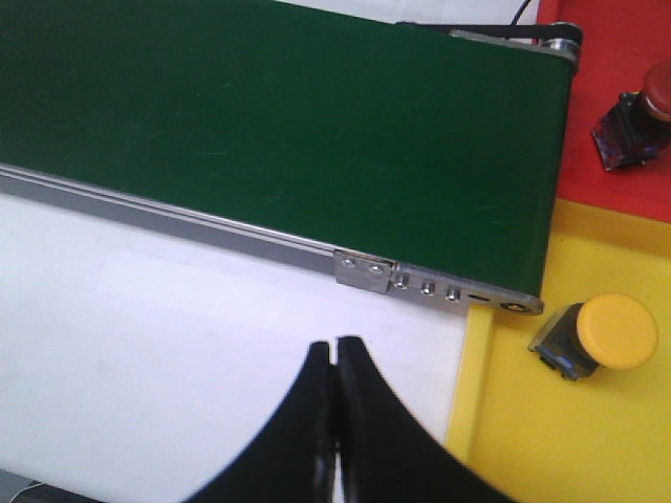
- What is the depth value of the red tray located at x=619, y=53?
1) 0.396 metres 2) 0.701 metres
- 1
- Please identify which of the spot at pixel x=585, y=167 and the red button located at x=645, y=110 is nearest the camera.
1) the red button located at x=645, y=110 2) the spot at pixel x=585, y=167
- 1
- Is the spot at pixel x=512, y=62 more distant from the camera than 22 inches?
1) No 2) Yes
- 1
